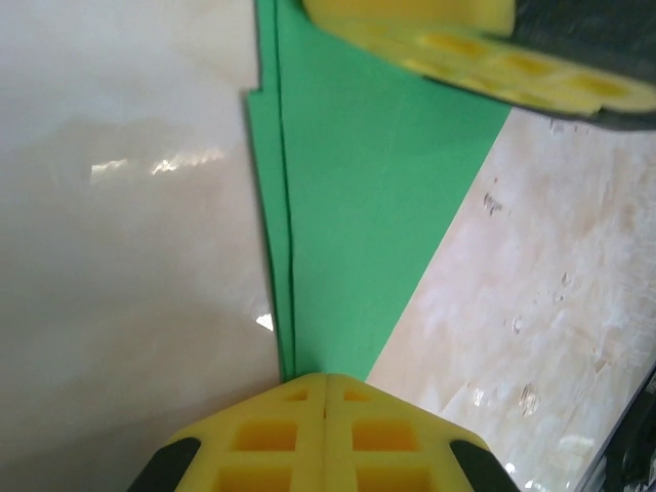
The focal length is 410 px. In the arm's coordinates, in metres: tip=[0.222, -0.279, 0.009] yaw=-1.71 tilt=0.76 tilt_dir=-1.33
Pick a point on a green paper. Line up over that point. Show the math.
Green paper: at (385, 146)
Spot straight below the gripper: (318, 392)
Offset right in the picture ≈ 0.020 m
Offset up in the picture ≈ 0.057 m
Picture right, in the arm's axes = (cos(yaw), sin(yaw)) = (cos(-1.71), sin(-1.71)) = (-0.139, -0.990)
Picture up, in the arm's axes = (-sin(yaw), cos(yaw)) = (0.990, -0.139)
Move = offset right · picture right + offset up · picture up = 0.020 · (-0.139, -0.990) + 0.057 · (0.990, -0.139) = (0.054, -0.028) m
Target = tip + move = (0.222, -0.279) + (0.054, -0.028) = (0.276, -0.307) m
Distance to move = √(0.054² + (-0.028)²) = 0.061 m
Already lined up (within 0.02 m)? 0.061 ≥ 0.02, so no
